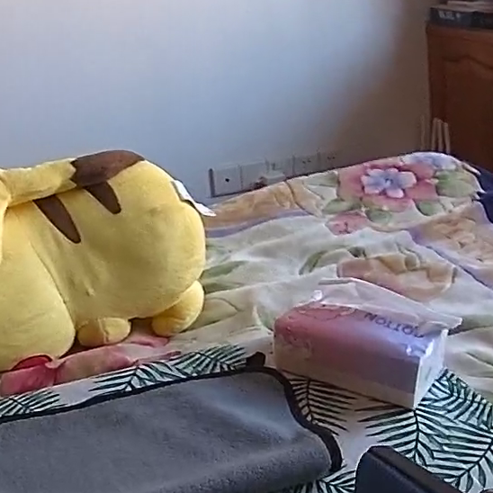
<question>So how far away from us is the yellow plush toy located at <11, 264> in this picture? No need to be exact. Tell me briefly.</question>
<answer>About 73 centimetres.</answer>
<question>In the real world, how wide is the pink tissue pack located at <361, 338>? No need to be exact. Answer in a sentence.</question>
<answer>It's about 10 centimetres across.</answer>
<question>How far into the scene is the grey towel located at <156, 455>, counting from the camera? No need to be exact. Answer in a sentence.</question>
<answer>It's roughly 55 centimetres from the lens.</answer>
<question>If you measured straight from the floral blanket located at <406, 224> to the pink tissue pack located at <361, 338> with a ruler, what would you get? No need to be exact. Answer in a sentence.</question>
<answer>I get 48 centimetres.</answer>
